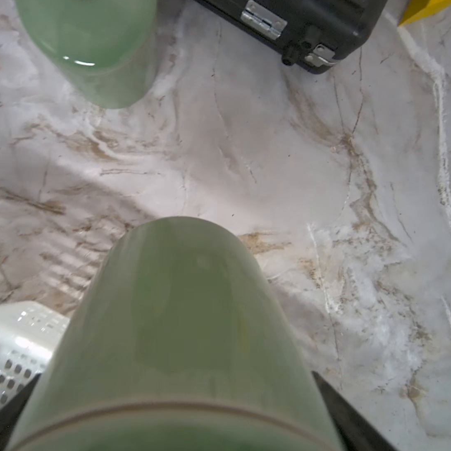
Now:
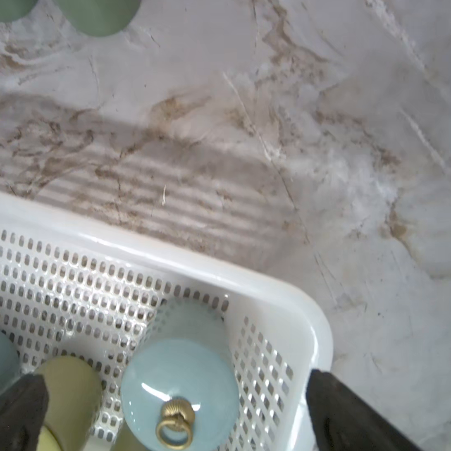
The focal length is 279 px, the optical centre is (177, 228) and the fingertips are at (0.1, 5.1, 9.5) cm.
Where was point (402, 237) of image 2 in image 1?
[415, 399]
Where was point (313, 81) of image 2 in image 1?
[382, 254]
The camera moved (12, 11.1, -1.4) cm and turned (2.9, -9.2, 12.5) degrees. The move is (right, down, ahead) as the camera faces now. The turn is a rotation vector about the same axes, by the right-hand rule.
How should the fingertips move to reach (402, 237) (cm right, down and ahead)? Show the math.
In image 1: (415, 399)
Lens distortion: small
With the camera's turn undone = (415, 399) rotated by (-2.9, 9.2, -12.5) degrees = (559, 380)
Disparity in x = 559 - 402 = 157 px
Pixels from centre = 559 - 177 = 382 px
Depth = (focal length · move right - pixels from centre · move ahead) / disparity = (279 · 12 - 382 · (-1.4)) / 157 = (3348 - (-534.8)) / 157 = 3882.8 / 157 = 24.7 cm
Right of the camera = (x - centre x) · depth / focal length = (402 - 177) · 24.7 / 279 = 19.9 cm
Down from the camera = (y - centre y) · depth / focal length = (237 - 228) · 24.7 / 279 = 0.8 cm
Offset = (right, down, depth) - fingertips = (19.9, 0.8, 24.7) - (0.1, 5.1, 9.5) = (19.8, -4.3, 15.2) cm
If I closed now, would that point be between the fingertips? no
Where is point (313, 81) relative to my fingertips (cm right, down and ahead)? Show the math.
In image 1: (382, 254)
Lens distortion: small
With the camera's turn undone = (382, 254) rotated by (-2.9, 9.2, -12.5) degrees = (464, 216)
Disparity in x = 464 - 313 = 151 px
Pixels from centre = 464 - 177 = 287 px
Depth = (focal length · move right - pixels from centre · move ahead) / disparity = (279 · 12 - 287 · (-1.4)) / 151 = (3348 - (-401.8)) / 151 = 3749.8 / 151 = 24.8 cm
Right of the camera ≈ 12.1 cm
Down from the camera ≈ -12.2 cm
Offset = (right, down, depth) - fingertips = (12.1, -12.2, 24.8) - (0.1, 5.1, 9.5) = (12.0, -17.3, 15.3) cm
If I closed now, would that point be between the fingertips? no
